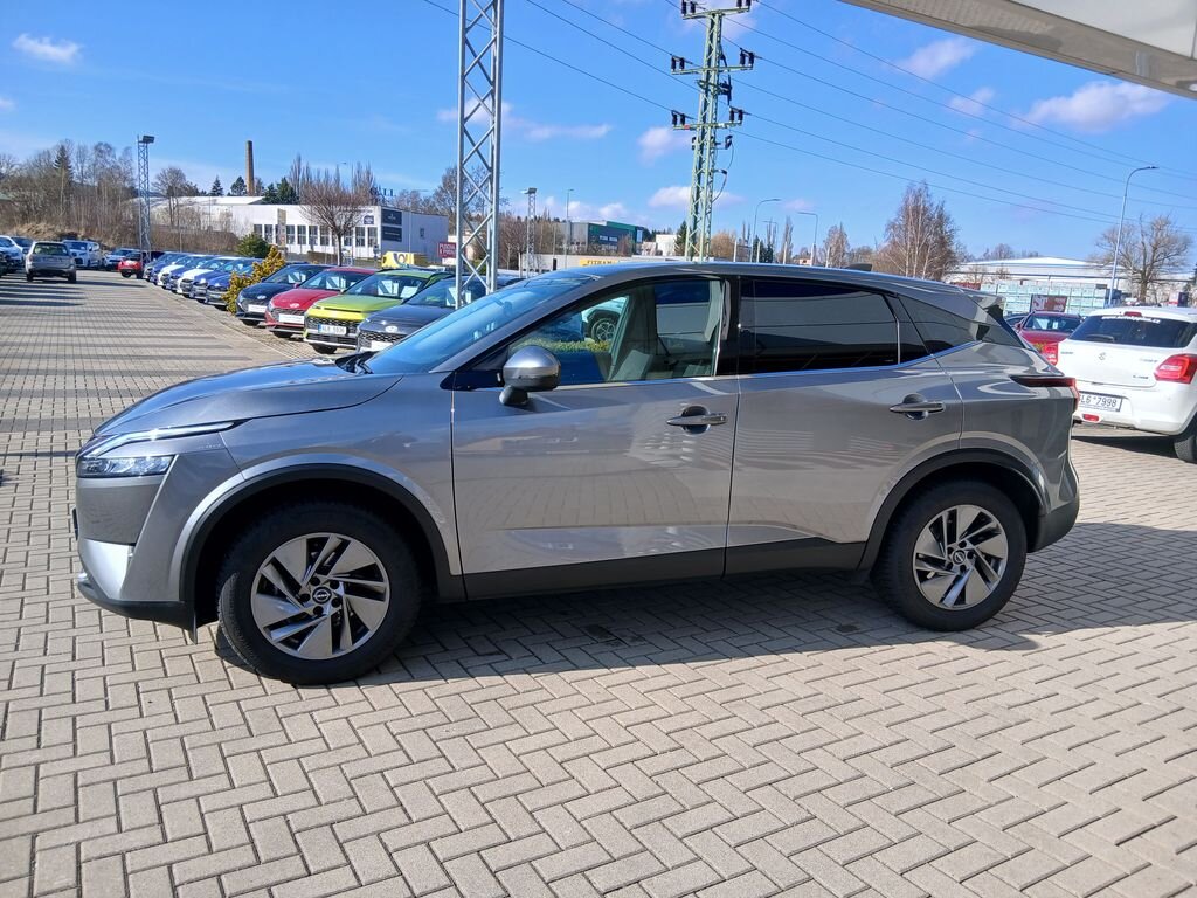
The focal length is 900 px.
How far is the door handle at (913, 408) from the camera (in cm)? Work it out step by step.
Edges: (889, 408), (945, 407)
Physical span ~ 23.3 cm
Span in the image = sqrt((945 - 889)**2 + (408 - 407)**2) = 56 px
Distance = focal length * physical span / span in the image = 900 * 23.3 / 56 = 374.5 cm
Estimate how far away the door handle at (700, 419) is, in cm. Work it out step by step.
Edges: (666, 422), (726, 417)
Physical span ~ 23.1 cm
Span in the image = sqrt((726 - 666)**2 + (422 - 417)**2) = 60 px
Distance = focal length * physical span / span in the image = 900 * 23.1 / 60 = 346.5 cm
